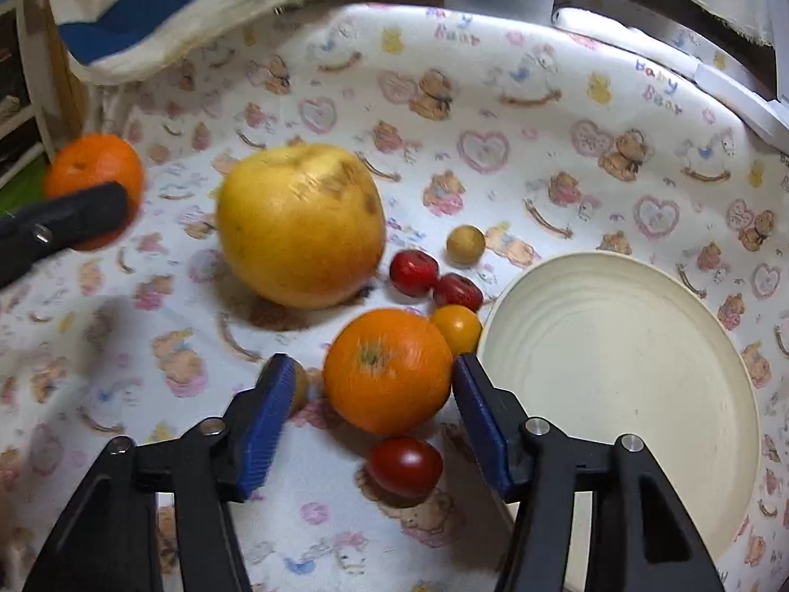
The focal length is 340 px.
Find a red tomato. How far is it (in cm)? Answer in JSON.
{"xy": [408, 466], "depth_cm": 10.5}
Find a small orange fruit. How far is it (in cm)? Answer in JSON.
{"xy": [387, 364], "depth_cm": 11.0}
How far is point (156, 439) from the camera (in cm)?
12.2
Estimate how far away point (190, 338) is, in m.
0.165
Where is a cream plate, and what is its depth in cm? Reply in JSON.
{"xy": [648, 344], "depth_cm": 15.1}
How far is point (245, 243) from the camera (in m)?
0.143
